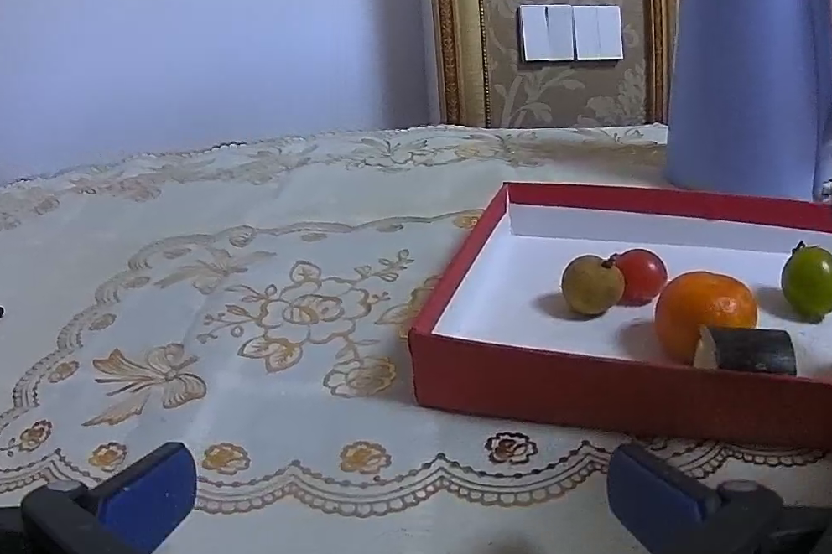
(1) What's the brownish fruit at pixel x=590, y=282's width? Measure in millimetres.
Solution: 30 mm
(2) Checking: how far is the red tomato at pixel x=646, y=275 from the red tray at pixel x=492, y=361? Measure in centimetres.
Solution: 12 cm
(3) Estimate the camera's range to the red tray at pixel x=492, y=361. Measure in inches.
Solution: 9 in
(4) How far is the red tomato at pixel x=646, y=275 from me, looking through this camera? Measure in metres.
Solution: 0.29 m
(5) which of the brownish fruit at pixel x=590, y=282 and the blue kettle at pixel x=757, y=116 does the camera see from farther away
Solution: the blue kettle
